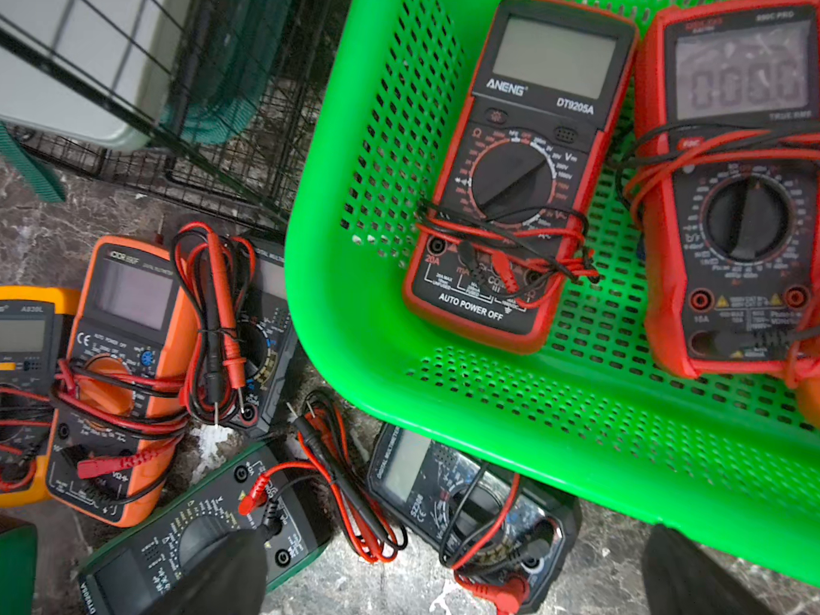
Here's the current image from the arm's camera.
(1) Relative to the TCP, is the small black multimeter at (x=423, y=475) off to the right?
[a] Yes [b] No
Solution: [b]
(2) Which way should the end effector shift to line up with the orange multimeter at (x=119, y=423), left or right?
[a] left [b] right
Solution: [a]
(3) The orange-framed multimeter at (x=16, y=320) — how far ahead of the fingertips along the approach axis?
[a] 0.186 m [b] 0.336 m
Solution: [a]
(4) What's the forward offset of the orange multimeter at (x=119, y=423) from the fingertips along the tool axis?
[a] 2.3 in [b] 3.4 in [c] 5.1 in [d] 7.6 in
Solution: [c]
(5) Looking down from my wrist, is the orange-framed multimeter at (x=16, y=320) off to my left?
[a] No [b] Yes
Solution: [b]
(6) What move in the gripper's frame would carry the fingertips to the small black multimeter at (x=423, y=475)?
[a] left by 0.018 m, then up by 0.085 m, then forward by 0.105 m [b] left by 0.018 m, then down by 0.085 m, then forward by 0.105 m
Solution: [b]
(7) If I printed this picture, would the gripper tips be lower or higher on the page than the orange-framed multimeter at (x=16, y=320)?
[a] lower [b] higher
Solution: [a]
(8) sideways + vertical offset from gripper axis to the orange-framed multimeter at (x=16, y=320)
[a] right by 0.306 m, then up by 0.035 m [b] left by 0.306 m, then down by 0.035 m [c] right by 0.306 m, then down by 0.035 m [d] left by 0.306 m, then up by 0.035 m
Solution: [b]
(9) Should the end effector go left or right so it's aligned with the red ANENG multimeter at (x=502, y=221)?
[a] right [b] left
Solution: [a]
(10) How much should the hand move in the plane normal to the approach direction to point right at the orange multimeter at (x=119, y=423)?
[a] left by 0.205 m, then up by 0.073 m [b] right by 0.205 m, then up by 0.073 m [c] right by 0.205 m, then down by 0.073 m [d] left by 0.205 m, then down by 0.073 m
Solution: [d]
